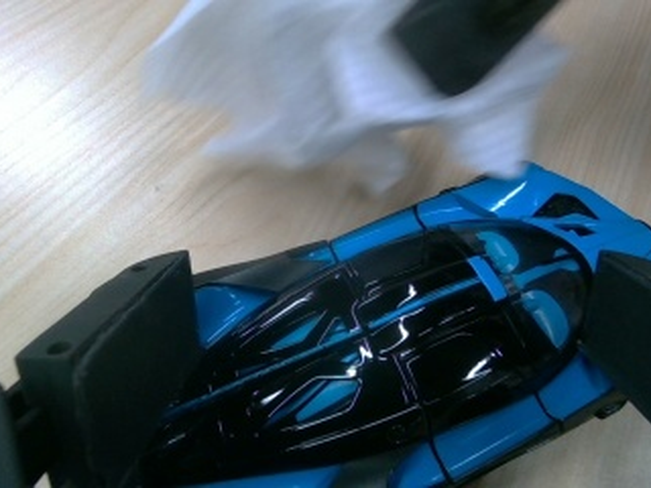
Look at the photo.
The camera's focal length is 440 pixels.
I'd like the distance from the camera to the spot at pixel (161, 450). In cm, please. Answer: approx. 7.5 cm
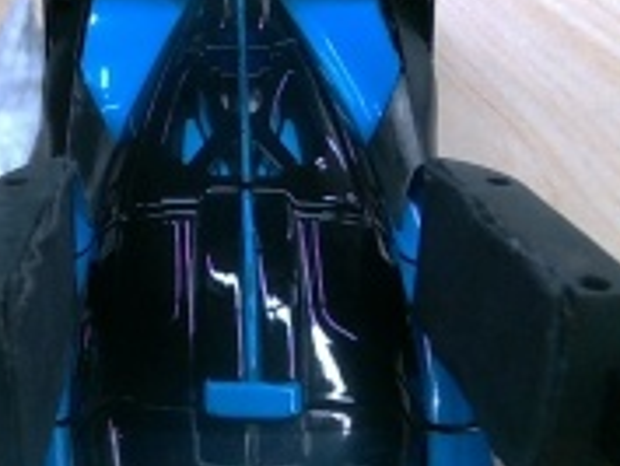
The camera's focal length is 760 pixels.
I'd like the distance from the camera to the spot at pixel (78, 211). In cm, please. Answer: approx. 9.5 cm
